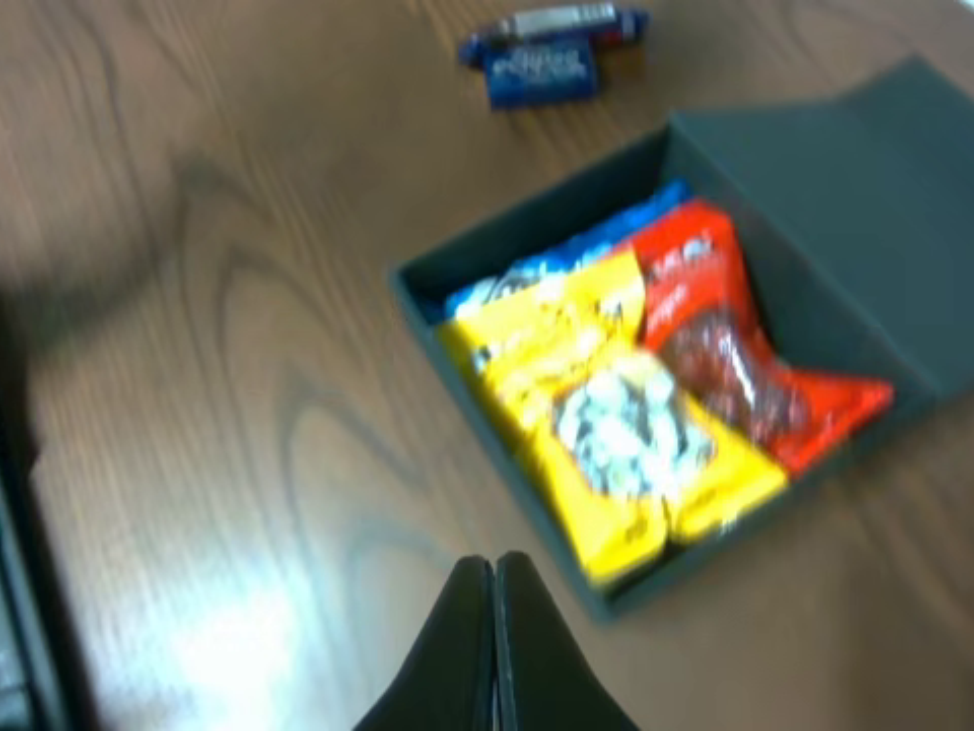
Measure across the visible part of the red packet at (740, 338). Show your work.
Real span ≈ 14.6 cm
Endpoints: (639, 233), (839, 441)
Span in pixels = √((839 - 639)² + (441 - 233)²) = 289 px
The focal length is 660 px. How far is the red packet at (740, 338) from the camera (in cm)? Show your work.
Distance = focal length · real span / span in pixels = 660 · 14.6 / 289 = 33.3 cm
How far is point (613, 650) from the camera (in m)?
0.330
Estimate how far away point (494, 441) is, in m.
0.303
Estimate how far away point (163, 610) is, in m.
0.355
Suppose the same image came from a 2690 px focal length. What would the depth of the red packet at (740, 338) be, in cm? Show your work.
Distance = focal length · real span / span in pixels = 2690 · 14.6 / 289 = 135.9 cm
